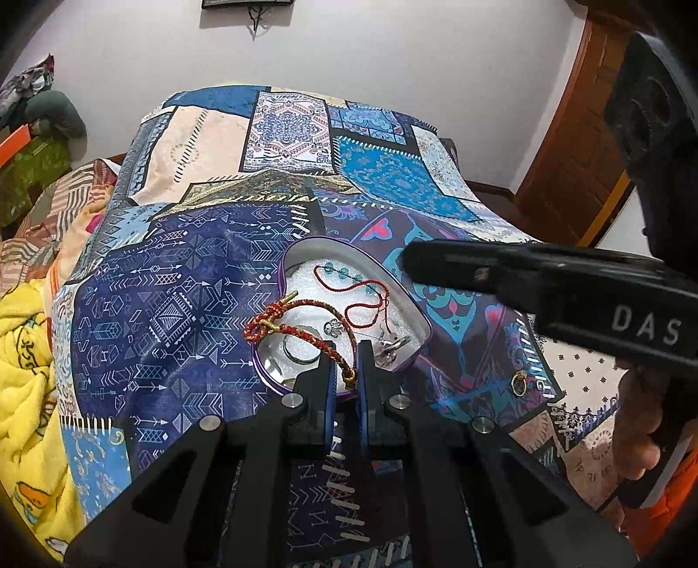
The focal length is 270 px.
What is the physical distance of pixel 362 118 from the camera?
0.569 meters

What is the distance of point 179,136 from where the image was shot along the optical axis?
35.2 centimetres

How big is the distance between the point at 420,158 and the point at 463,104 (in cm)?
116.2

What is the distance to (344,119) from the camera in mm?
541

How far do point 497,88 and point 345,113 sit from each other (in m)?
1.397

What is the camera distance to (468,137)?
146.6cm

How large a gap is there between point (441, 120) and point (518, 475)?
171.8 cm

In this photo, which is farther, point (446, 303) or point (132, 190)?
point (132, 190)

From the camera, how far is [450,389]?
170 mm

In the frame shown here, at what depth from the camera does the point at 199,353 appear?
5.41 inches

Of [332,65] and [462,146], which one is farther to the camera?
[462,146]

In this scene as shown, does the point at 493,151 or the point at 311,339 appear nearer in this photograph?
the point at 311,339

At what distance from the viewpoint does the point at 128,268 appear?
14.9cm

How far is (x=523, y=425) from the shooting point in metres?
0.157

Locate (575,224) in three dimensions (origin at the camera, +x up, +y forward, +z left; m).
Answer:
(0.375, 1.283, -1.498)

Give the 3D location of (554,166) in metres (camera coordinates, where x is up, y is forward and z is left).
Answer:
(0.835, 1.399, -1.492)

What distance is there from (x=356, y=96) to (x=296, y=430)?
4.767 feet

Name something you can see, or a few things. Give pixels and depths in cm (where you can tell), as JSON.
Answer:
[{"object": "braided red-and-gold bracelet", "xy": [301, 321]}, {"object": "small gold ring", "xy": [518, 385]}, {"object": "heart-shaped tin", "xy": [421, 326], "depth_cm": 15.4}, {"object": "bedspread", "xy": [196, 306], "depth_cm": 14.5}]
